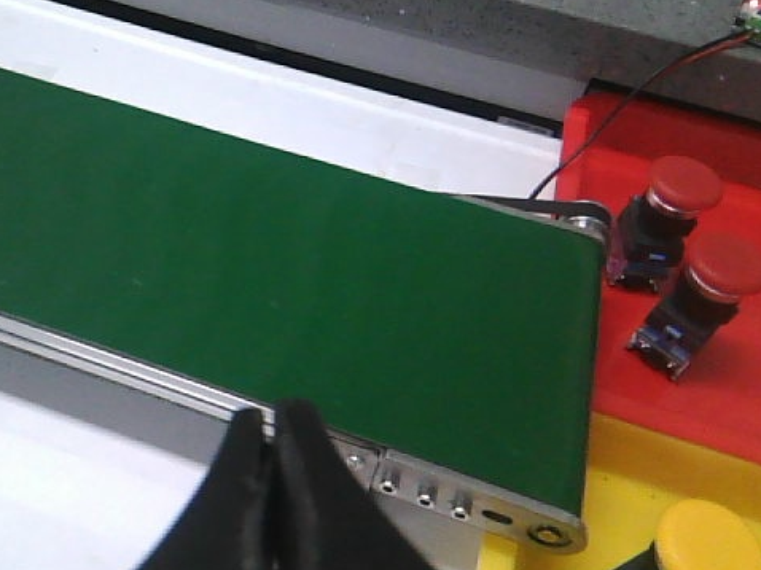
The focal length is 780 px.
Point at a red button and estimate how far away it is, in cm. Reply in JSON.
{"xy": [682, 182], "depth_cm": 40.7}
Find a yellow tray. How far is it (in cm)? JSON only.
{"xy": [643, 470], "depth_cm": 37.5}
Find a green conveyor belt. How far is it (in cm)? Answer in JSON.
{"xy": [261, 271], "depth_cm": 36.1}
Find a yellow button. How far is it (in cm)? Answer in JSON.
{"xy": [710, 558], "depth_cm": 27.7}
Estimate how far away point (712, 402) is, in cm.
40.9
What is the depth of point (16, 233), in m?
0.37
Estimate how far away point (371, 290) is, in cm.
35.8
